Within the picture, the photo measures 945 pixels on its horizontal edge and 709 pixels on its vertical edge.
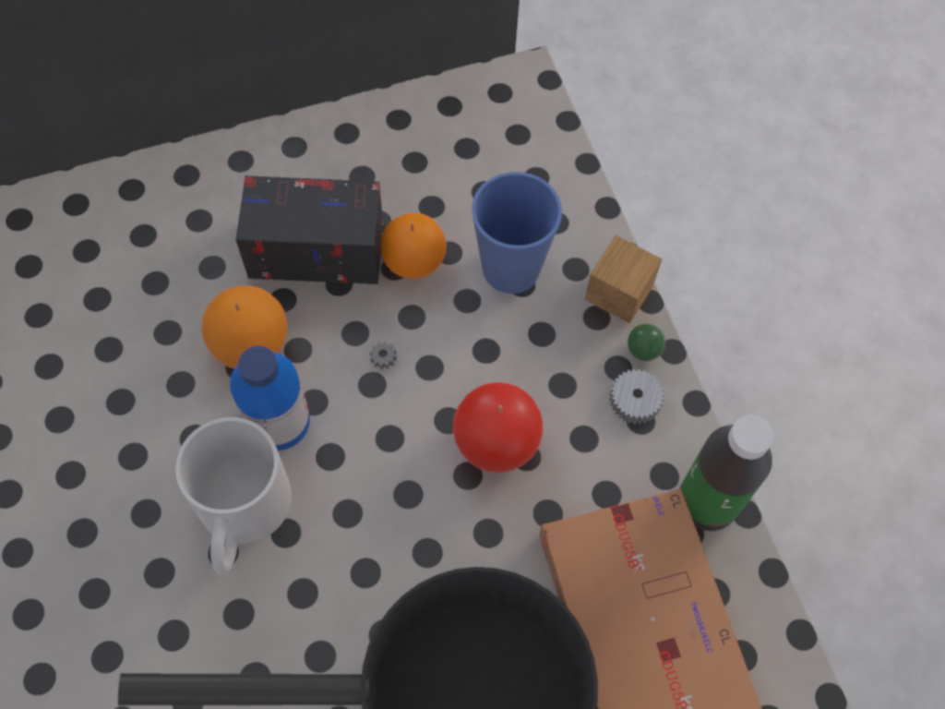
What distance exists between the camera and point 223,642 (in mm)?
921

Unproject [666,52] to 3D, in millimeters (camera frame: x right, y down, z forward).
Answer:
(380, -591, 2237)

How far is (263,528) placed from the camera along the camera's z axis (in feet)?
3.079

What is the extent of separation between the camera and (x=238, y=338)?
96.8 cm

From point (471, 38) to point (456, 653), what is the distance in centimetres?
71.0

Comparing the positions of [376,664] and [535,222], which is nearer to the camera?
[376,664]

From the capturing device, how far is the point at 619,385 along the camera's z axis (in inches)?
39.63

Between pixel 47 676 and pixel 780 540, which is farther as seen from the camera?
pixel 780 540

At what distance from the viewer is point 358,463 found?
987mm

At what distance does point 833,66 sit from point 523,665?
5.512ft

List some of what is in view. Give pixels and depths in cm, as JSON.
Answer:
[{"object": "ball", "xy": [646, 342], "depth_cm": 100.6}, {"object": "gear", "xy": [639, 389], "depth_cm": 100.6}]

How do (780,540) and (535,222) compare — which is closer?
(535,222)

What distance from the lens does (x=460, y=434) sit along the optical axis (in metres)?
0.945

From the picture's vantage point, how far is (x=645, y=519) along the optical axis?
0.940 metres

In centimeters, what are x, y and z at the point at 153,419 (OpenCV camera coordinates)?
(-27.9, 5.7, 100.1)

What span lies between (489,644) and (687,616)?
0.159 m

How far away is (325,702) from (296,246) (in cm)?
39.5

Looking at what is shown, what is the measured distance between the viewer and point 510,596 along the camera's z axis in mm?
903
